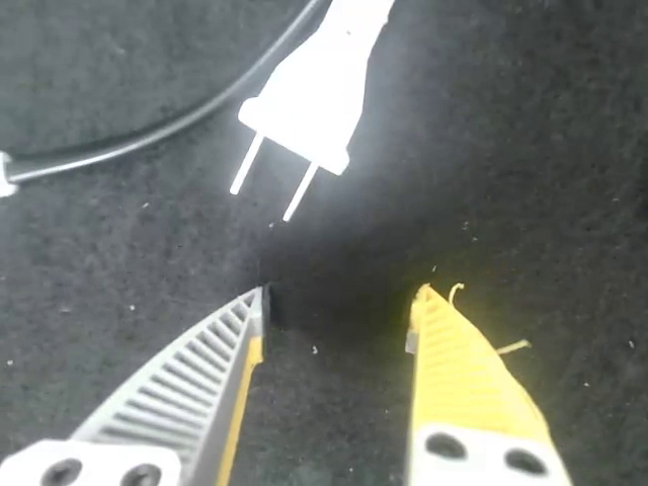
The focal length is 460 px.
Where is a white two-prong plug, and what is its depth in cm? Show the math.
Pixel: (309, 107)
Edge pixels: (262, 89), (359, 116)
Size in the image = sqrt((359 - 262)^2 + (116 - 89)^2) = 101 px
Actual size ≈ 2.0 cm
Depth = focal length * actual size / size in the image = 460 * 2.0 / 101 = 9.1 cm
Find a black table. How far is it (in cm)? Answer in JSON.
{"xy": [525, 153], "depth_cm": 10.5}
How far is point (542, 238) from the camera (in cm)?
11.3
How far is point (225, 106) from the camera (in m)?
0.099
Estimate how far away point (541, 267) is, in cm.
11.6
